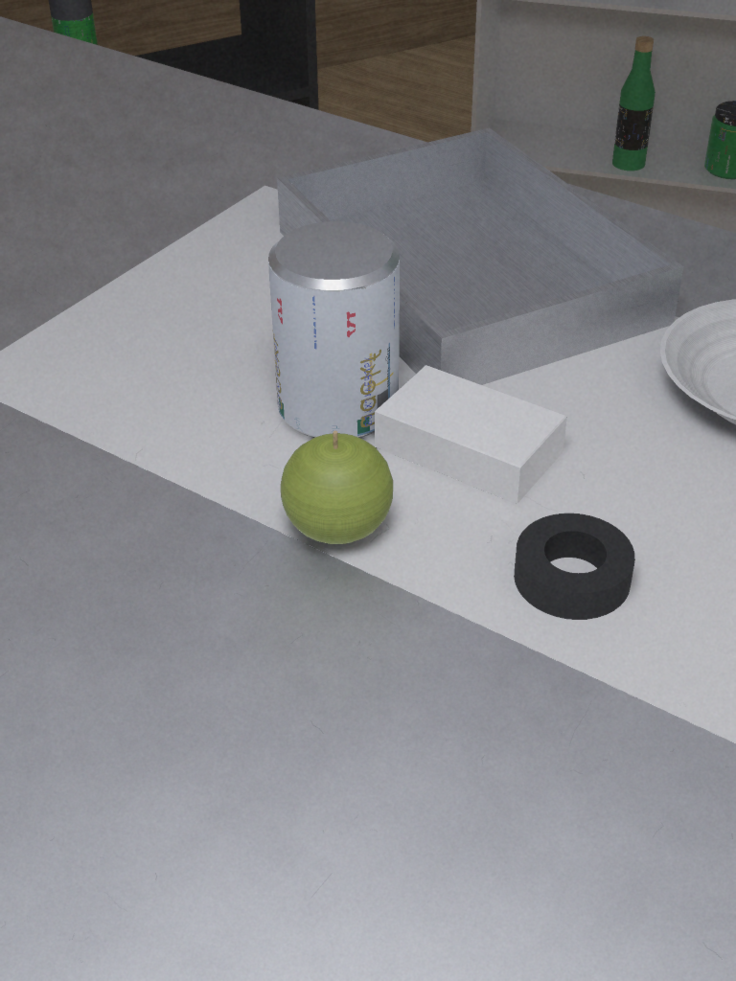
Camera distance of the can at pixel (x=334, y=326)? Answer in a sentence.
Relative to the camera, the can at pixel (x=334, y=326) sits at a depth of 70.8 centimetres.
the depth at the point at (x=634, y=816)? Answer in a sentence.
From the lens, the point at (x=634, y=816) is about 55.8 centimetres away.
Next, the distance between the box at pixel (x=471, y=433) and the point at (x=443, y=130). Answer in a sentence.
The 3D distance between the box at pixel (x=471, y=433) and the point at (x=443, y=130) comes to 263.2 centimetres.
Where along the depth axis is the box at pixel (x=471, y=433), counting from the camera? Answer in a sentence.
Looking through the camera, the box at pixel (x=471, y=433) is about 72.4 centimetres away.
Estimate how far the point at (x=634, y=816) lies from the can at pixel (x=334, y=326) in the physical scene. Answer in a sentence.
Measured point to point, the can at pixel (x=334, y=326) and the point at (x=634, y=816) are 30.8 centimetres apart.
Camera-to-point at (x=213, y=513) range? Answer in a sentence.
From where the picture was taken, the point at (x=213, y=513) is about 71.5 centimetres away.
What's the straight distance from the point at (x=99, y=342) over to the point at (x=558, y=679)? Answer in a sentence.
Taking depth into account, the point at (x=99, y=342) and the point at (x=558, y=679) are 40.1 centimetres apart.
